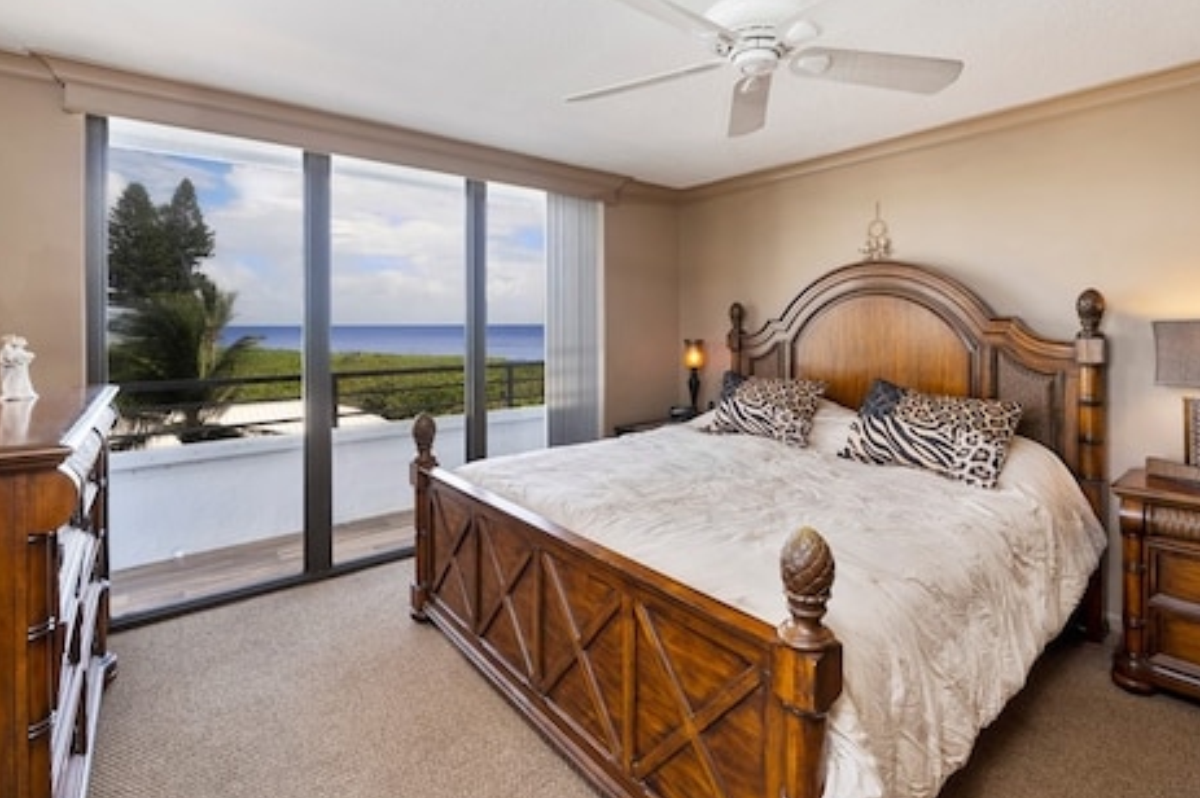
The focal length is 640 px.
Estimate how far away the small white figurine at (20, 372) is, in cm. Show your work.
Opposite edges: (13, 334), (18, 401)
Actual size ≈ 21.9 cm
Size in pixels = √((18 − 13)² + (401 − 334)²) = 67 px
Depth = focal length × actual size / size in pixels = 640 × 21.9 / 67 = 209.2 cm
